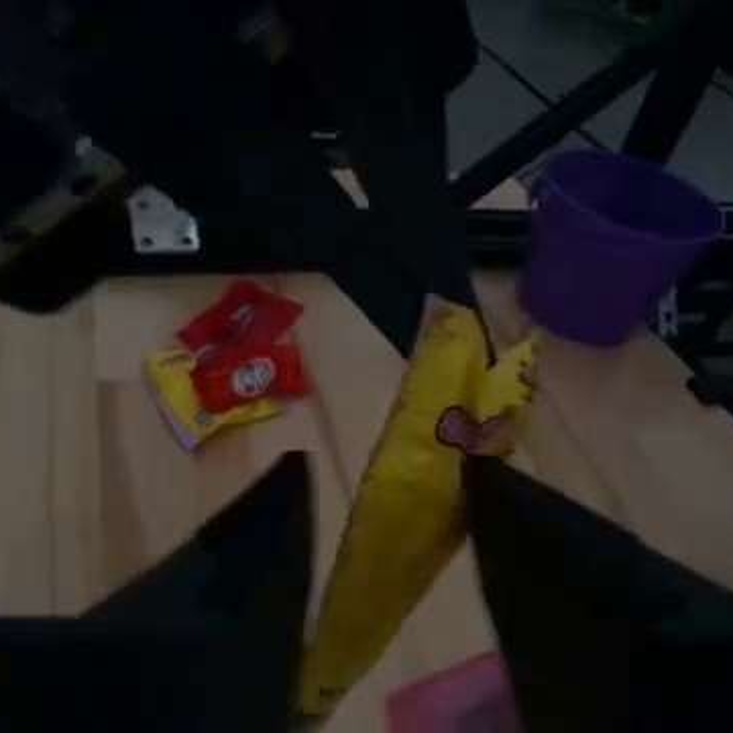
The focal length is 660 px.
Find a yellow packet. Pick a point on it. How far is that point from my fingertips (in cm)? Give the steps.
Where the fingertips would meet: at (401, 488), depth ~ 11.0 cm
Yellow packet: at (461, 406), depth ~ 10.1 cm
Forward = object depth - fingertip depth = 10.1 - 11.0 = -0.9 cm
Right of the fingertips ~ 0.8 cm
Down from the fingertips ~ -1.4 cm
Straight-line distance = sqrt(forward**2 + right**2 + down**2) = sqrt((-0.9)**2 + 0.8**2 + (-1.4)**2) = 1.8 cm
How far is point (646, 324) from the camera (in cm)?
59.9
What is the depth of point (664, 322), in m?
0.595
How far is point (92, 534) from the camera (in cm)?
35.4
